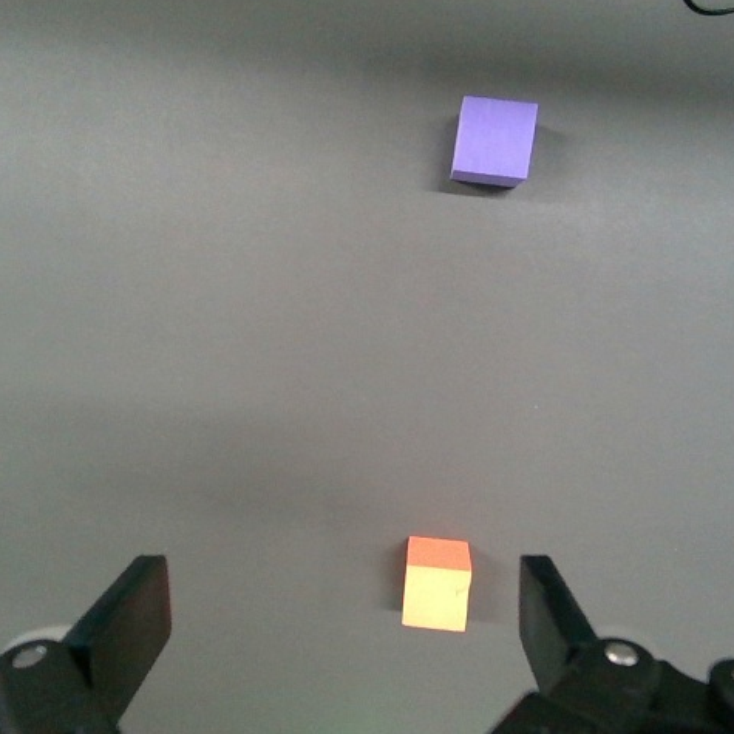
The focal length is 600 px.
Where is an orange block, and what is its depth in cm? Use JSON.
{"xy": [438, 563], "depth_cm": 56.3}
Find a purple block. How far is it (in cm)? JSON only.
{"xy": [493, 150], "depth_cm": 48.8}
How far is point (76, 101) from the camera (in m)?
0.57
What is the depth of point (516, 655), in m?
0.62
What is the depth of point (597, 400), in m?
0.57
